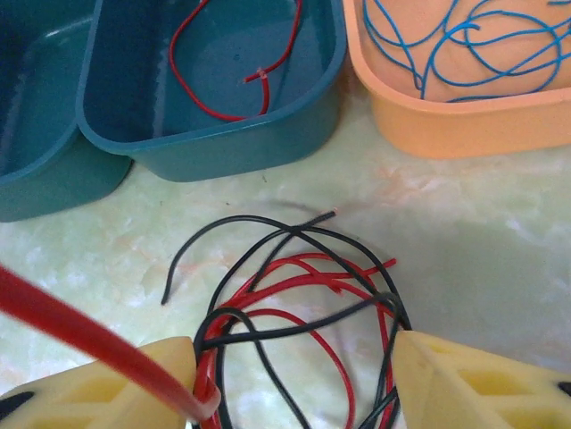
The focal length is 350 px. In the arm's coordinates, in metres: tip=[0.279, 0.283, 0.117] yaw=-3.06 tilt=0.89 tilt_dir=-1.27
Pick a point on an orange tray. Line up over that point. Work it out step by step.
Orange tray: pixel (446, 125)
Spot straight below the gripper: (344, 362)
Error right in the image ≈ 0.063 m
Error up in the image ≈ 0.100 m
Image right, in the arm's axes = (cos(yaw), sin(yaw)) = (cos(-3.06), sin(-3.06)) = (-0.997, -0.082)
Image up, in the arm's axes = (-sin(yaw), cos(yaw)) = (0.082, -0.997)
Move = error right × image right + error up × image up = 0.063 × (-0.997, -0.082) + 0.100 × (0.082, -0.997) = (-0.055, -0.105) m
Target = tip + move = (0.279, 0.283) + (-0.055, -0.105) = (0.224, 0.178) m
Distance to move = √((-0.055)² + (-0.105)²) = 0.119 m
Already lined up (within 0.02 m)? 0.119 ≥ 0.02, so no
